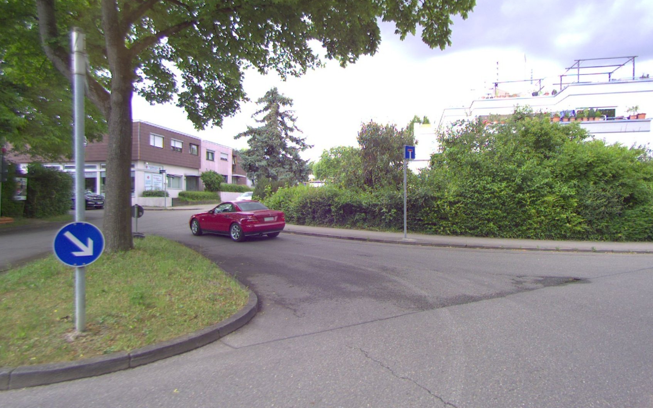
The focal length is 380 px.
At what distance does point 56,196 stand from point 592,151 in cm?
2444

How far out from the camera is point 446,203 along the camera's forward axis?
1337 centimetres

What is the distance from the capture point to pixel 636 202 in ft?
44.5

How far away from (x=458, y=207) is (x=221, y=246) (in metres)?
8.16

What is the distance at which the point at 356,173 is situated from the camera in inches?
665

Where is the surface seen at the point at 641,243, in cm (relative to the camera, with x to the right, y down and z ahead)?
(955, 114, 1142)

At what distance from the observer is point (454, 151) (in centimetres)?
1538

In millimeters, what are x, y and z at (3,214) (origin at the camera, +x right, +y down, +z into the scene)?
(-13775, 450, 16286)

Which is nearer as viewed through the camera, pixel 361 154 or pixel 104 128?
pixel 104 128

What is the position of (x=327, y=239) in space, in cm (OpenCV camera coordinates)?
(4, 108, 1190)

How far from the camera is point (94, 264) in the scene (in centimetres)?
648

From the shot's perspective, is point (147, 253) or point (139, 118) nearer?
point (147, 253)

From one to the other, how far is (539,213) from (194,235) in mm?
11782

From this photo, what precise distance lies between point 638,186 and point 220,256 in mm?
14903

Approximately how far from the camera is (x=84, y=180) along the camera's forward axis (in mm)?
37092

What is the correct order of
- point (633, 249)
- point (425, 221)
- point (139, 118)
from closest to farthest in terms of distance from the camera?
point (633, 249)
point (425, 221)
point (139, 118)

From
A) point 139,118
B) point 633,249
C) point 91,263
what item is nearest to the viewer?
point 91,263

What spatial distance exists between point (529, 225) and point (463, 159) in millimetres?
3125

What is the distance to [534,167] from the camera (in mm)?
13659

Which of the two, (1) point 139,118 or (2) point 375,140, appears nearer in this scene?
(2) point 375,140

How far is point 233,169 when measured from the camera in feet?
167

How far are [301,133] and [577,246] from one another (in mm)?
17700

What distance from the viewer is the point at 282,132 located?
25.8m
